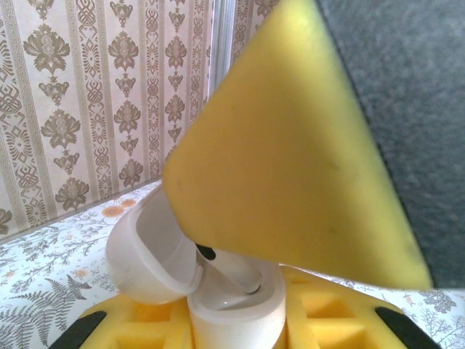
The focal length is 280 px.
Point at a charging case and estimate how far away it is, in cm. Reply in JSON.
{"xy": [154, 263], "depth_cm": 5.0}
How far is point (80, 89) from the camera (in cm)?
51.9
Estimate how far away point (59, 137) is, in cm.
51.8
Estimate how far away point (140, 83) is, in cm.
62.1
